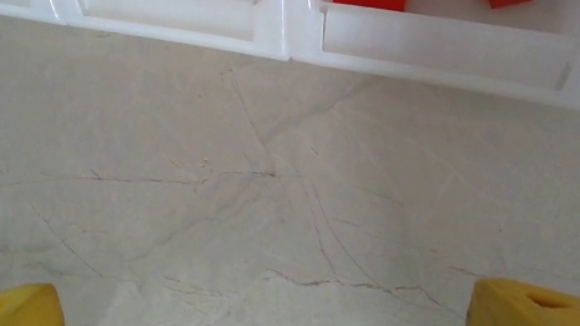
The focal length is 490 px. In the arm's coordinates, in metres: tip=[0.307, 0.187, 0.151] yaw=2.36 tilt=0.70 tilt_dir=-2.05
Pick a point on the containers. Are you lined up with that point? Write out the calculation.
Containers: pixel (287, 10)
Spot straight below the gripper: (337, 259)
Offset right in the image ≈ -0.010 m
Offset up in the image ≈ 0.100 m
Image right, in the arm's axes = (cos(yaw), sin(yaw)) = (cos(2.36), sin(2.36)) = (-0.710, 0.704)
Image up, in the arm's axes = (-sin(yaw), cos(yaw)) = (-0.704, -0.710)
Move = offset right · image right + offset up · image up = -0.010 · (-0.710, 0.704) + 0.100 · (-0.704, -0.710) = (-0.063, -0.078) m
Goal = tip + move = (0.307, 0.187) + (-0.063, -0.078) = (0.244, 0.109) m
Length of the move = √((-0.063)² + (-0.078)²) = 0.100 m
Lined up (within 0.02 m)? 0.100 ≥ 0.02, so no
